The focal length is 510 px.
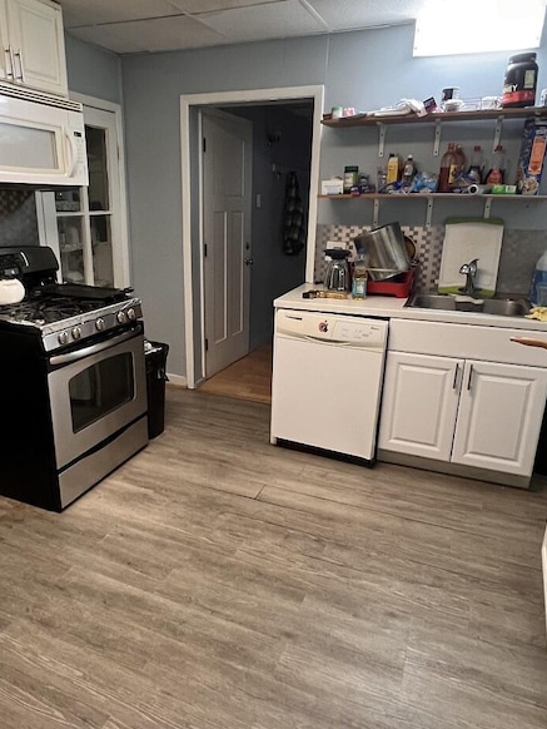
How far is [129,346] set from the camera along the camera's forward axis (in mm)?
2609

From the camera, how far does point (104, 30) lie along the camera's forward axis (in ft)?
9.29

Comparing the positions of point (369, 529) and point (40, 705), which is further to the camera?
point (369, 529)

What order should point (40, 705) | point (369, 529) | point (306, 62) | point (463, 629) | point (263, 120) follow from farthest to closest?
point (263, 120) → point (306, 62) → point (369, 529) → point (463, 629) → point (40, 705)

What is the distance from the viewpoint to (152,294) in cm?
379

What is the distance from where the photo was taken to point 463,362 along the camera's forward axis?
256 cm

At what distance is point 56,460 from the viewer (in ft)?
7.25

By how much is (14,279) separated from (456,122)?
252 cm

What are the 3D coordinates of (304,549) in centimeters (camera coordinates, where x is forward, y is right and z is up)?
(218, 12, -78)

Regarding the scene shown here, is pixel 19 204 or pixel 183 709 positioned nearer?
pixel 183 709

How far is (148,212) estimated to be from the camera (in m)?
3.61

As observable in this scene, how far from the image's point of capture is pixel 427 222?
303 cm

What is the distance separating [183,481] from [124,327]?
2.81 ft

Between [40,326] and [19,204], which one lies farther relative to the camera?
[19,204]

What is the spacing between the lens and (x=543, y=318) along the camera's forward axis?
246 cm

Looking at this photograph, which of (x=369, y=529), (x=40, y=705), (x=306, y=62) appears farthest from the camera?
(x=306, y=62)

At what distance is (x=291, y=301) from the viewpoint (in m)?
2.75

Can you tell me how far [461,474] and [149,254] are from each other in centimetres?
255

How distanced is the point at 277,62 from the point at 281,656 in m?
3.15

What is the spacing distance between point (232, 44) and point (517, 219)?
6.65ft

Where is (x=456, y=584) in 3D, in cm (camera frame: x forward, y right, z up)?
(203, 70, -85)

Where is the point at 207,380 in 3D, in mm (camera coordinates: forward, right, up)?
(4042, -546, -121)

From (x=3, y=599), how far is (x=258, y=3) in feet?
9.44
